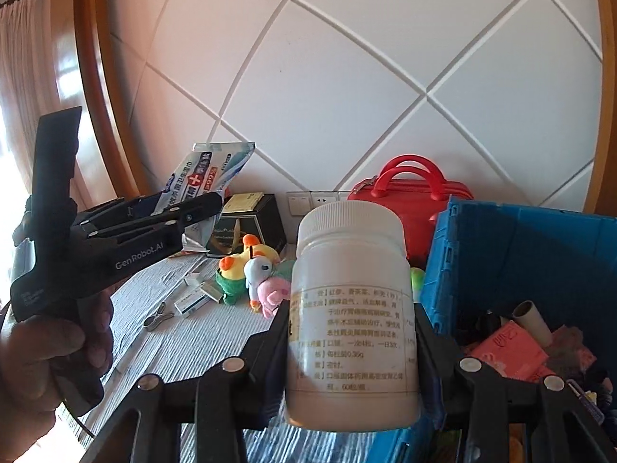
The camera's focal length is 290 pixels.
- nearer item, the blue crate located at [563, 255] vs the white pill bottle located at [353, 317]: the white pill bottle
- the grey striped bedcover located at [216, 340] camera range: 25 inches
